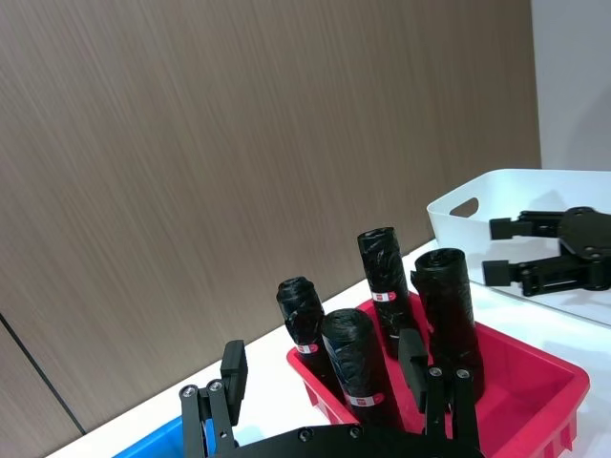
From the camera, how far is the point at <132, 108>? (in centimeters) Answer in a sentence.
Along the camera's viewing axis, the point at <132, 108> is 47.0 centimeters out.

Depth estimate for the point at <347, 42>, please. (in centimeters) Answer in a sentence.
The camera is separated from the point at <347, 42> by 58.2 centimeters.

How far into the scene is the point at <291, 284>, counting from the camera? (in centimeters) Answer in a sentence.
The distance between the lens and the point at <291, 284> is 39.5 centimeters.

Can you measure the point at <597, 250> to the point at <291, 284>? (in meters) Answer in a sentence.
Taking depth into account, the point at <597, 250> and the point at <291, 284> are 0.260 meters apart.

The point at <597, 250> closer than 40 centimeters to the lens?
yes

